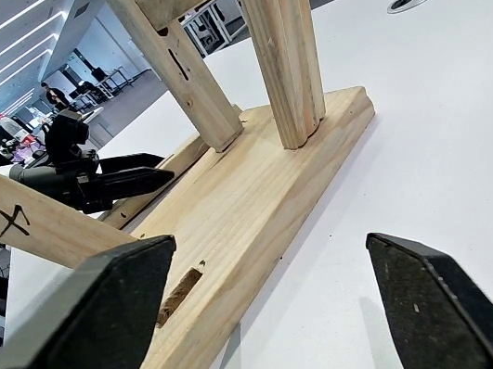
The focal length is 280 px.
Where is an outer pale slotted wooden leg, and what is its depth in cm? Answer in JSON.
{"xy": [278, 16], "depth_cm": 14.4}
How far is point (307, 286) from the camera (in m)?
0.152
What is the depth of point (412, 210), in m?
0.147
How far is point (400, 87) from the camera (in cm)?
22.0
